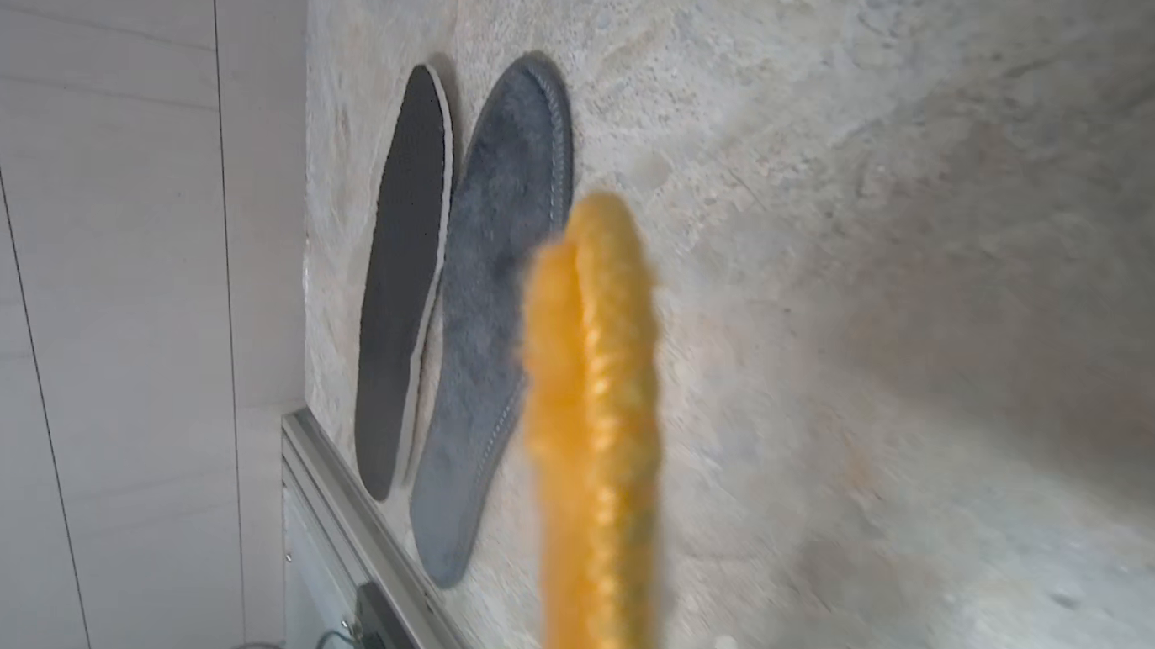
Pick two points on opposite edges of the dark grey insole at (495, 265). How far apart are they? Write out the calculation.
True size ≈ 26.7 cm
Edge pixels: (422, 559), (547, 62)
Size in the image = √((547 - 422)² + (559 - 62)²) = 512 px
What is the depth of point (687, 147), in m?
0.177
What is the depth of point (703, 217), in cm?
17.5
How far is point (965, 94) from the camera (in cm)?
12.2
